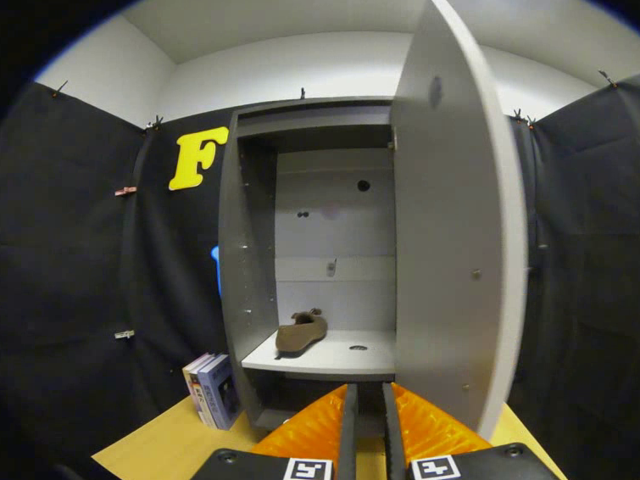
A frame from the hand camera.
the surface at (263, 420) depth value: 527 mm.
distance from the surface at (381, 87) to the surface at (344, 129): 743 mm.
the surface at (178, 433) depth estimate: 546 mm.
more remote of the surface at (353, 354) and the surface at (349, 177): The surface at (349, 177).
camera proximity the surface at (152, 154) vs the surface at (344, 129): The surface at (344, 129).
